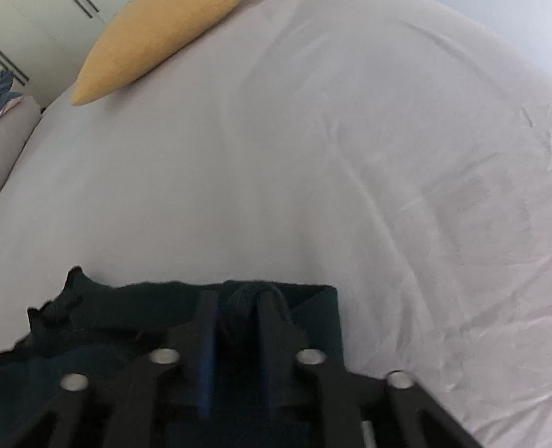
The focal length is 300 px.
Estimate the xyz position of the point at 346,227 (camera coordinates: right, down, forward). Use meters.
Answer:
(0.041, 0.002, 0.171)

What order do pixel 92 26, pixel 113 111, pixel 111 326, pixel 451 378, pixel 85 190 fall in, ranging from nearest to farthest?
pixel 451 378 → pixel 111 326 → pixel 85 190 → pixel 113 111 → pixel 92 26

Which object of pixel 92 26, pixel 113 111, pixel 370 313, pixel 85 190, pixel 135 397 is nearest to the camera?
pixel 135 397

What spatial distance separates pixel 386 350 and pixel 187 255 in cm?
15.2

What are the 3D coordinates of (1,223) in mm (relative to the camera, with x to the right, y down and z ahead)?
(-699, 0, 533)

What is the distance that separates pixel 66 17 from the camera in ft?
3.78

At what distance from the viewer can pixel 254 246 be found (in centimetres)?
19.3

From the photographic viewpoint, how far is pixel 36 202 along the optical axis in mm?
444

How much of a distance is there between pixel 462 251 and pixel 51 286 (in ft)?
1.30

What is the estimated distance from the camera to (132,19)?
394mm

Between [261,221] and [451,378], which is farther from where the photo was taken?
[261,221]

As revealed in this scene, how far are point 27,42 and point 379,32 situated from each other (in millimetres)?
2098

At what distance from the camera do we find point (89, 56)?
0.41 meters

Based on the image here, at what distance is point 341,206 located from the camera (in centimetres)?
17.9

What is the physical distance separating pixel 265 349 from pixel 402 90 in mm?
208

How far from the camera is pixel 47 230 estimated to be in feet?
1.17

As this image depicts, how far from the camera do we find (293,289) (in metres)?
0.15

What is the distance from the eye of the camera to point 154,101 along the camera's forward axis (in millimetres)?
393

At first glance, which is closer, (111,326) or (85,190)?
(111,326)

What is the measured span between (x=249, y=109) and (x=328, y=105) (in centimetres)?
8.3

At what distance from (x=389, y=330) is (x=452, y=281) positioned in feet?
0.13

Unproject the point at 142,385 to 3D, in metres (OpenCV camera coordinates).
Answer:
(-0.032, 0.041, 0.062)
